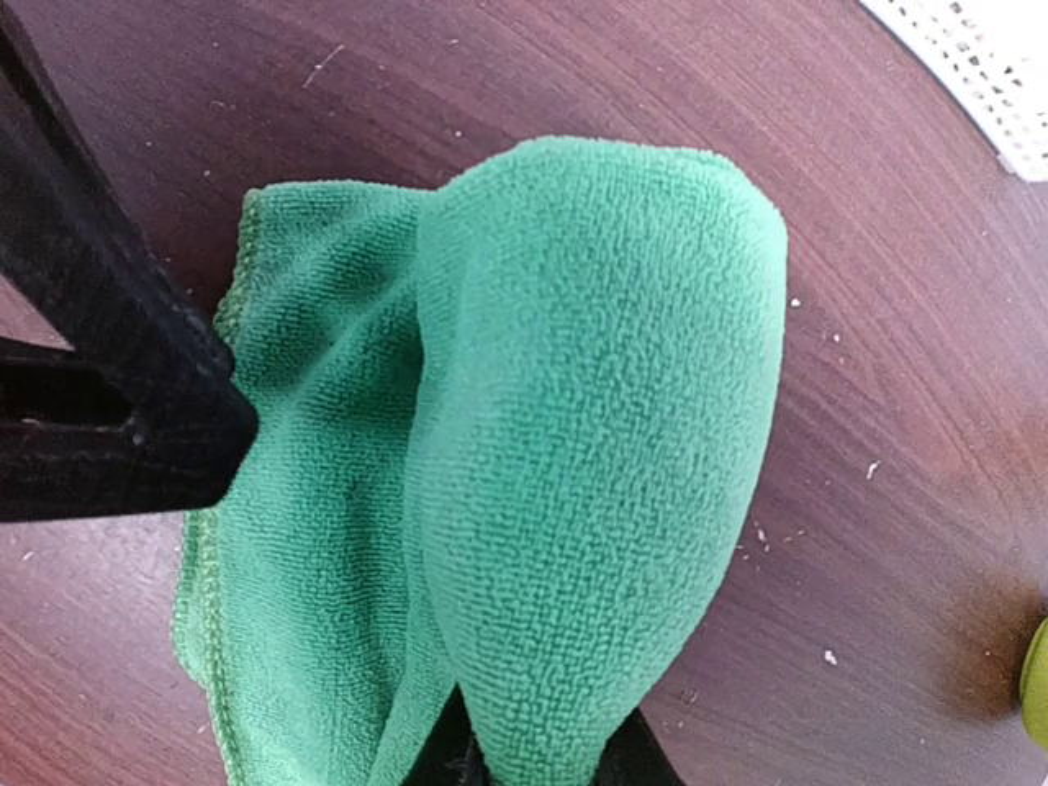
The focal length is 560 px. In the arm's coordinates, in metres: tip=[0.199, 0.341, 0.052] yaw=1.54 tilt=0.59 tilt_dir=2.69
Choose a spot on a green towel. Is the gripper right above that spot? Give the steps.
Green towel: pixel (508, 369)
Spot straight below the gripper: (541, 687)
Error right in the picture ≈ -0.011 m
Error up in the picture ≈ 0.055 m
Picture right, in the arm's axes = (cos(yaw), sin(yaw)) = (cos(1.54), sin(1.54)) = (0.031, 1.000)
Picture up, in the arm's axes = (-sin(yaw), cos(yaw)) = (-1.000, 0.031)
Move = error right * picture right + error up * picture up = -0.011 * (0.031, 1.000) + 0.055 * (-1.000, 0.031) = (-0.055, -0.009) m
New position = tip + move = (0.199, 0.341) + (-0.055, -0.009) = (0.144, 0.332) m
Length of the move = sqrt((-0.055)^2 + (-0.009)^2) = 0.056 m
Lined up (within 0.02 m)? 0.056 >= 0.02, so no
